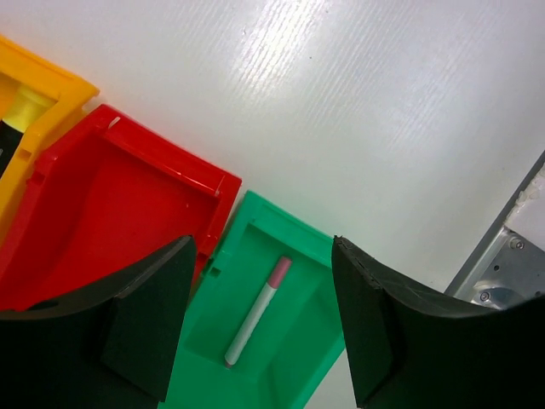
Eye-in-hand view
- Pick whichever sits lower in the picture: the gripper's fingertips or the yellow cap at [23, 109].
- In the picture, the gripper's fingertips appear lower than the yellow cap at [23, 109].
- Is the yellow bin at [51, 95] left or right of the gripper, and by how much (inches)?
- About 5.8 in to the left, I think.
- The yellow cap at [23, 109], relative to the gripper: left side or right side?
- Left, I think.
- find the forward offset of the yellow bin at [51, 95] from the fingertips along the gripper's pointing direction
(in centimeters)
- Still 12.4 cm.
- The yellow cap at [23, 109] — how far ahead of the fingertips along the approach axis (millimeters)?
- It's 138 mm.
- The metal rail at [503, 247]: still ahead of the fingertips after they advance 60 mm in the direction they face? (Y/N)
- Y.
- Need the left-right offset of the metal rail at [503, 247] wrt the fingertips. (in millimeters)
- Just about 238 mm to the right.
